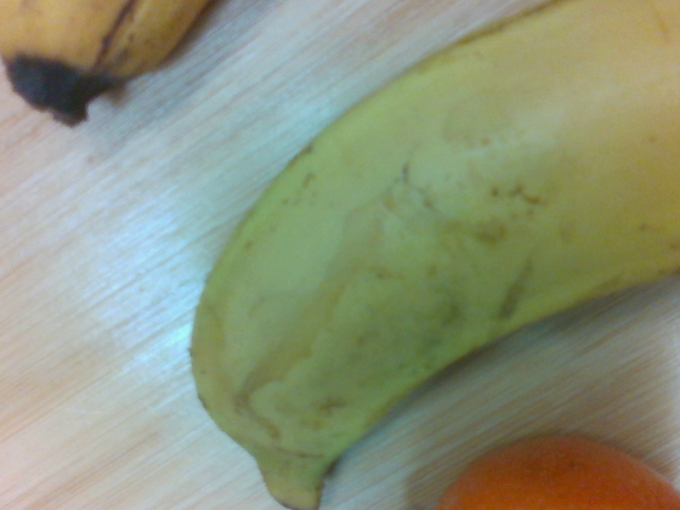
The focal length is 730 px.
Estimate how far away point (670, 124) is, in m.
0.080
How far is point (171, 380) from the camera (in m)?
0.127
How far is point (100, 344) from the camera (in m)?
0.125
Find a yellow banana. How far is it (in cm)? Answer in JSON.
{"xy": [485, 224], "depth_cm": 8.5}
